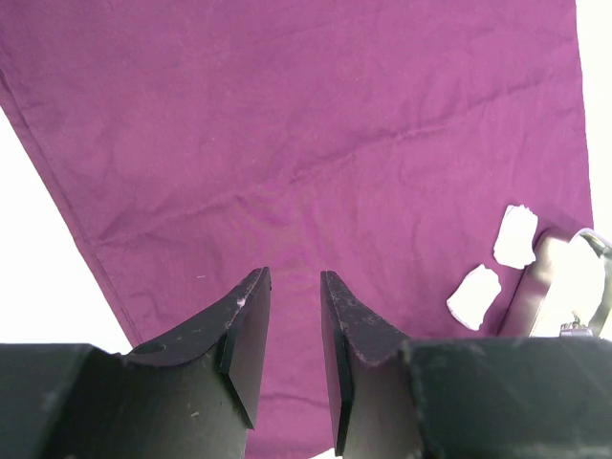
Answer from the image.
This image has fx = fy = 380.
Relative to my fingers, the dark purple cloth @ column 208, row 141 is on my left.
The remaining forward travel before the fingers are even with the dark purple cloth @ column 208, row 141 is 18.1 cm.
